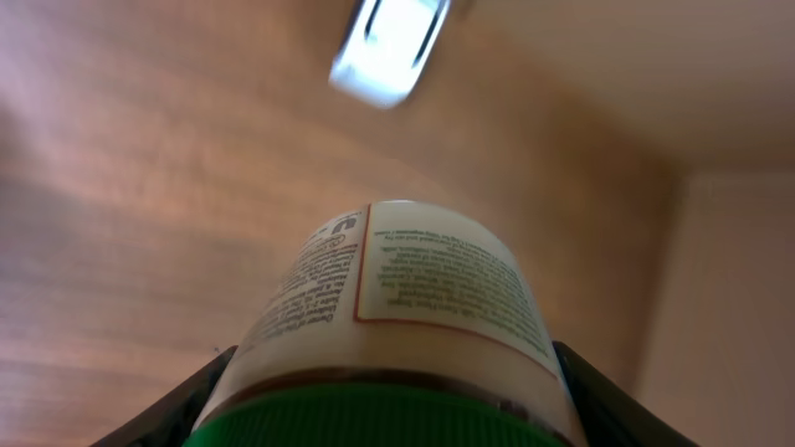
Towing the bottle @ (x=410, y=298) and the scanner away from the lens together, is the bottle @ (x=410, y=298) the trailing one? yes
With two side-by-side cameras at this spot, which would have the smaller pixel offset between views: the scanner or the bottle @ (x=410, y=298)? the scanner
